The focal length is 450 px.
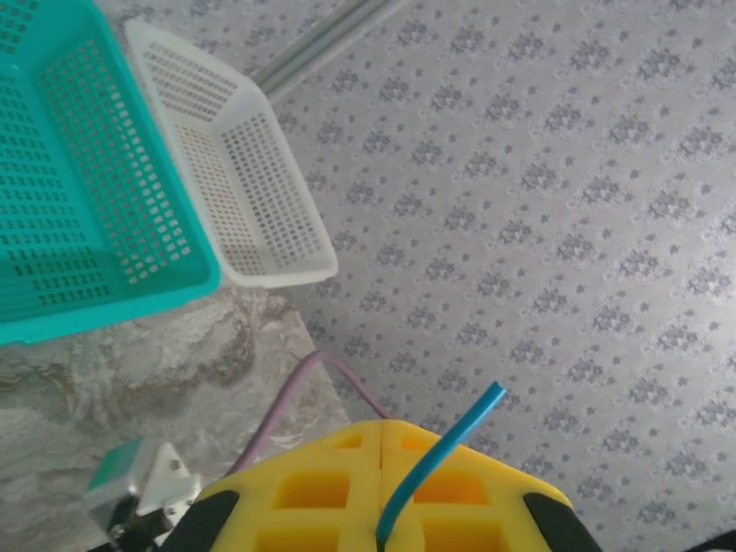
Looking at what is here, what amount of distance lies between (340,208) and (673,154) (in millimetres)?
493

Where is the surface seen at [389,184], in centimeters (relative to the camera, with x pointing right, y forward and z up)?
(2.6, 74.1, 15.1)

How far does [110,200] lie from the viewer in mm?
470

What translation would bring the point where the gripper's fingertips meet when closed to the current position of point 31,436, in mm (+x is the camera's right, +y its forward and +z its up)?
(-268, 255, -90)

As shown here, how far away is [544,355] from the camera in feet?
2.259

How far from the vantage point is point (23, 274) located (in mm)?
391

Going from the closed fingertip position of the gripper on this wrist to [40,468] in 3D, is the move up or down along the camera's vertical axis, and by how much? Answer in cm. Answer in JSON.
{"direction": "down", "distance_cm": 11.3}

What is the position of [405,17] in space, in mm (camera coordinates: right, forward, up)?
(49, 698, 403)

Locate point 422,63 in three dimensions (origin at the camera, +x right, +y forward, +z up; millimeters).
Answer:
(76, 698, 331)

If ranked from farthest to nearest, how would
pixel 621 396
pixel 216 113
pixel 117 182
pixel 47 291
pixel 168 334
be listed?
pixel 216 113, pixel 621 396, pixel 168 334, pixel 117 182, pixel 47 291

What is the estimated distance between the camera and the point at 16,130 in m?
0.447

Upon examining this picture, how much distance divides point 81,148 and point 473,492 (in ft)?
1.794

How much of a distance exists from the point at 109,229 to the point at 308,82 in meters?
0.442

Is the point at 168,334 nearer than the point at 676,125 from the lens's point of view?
Yes

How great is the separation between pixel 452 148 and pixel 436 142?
2.8 cm

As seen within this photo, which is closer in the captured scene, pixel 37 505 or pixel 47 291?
pixel 37 505

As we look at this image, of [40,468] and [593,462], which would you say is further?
[593,462]

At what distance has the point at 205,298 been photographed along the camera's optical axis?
57.2 centimetres

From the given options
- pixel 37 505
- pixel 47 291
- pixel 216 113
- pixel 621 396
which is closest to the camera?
pixel 37 505

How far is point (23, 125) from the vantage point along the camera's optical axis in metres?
0.454

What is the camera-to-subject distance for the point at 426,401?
76.4 cm

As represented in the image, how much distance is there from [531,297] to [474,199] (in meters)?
0.173

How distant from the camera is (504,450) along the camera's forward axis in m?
0.728

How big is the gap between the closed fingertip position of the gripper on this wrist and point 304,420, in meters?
0.577

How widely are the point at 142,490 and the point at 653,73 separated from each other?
72.0 cm

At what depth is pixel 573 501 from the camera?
2.298ft

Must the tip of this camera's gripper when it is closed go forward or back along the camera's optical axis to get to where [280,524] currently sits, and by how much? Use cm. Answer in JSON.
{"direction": "back", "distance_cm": 3.5}
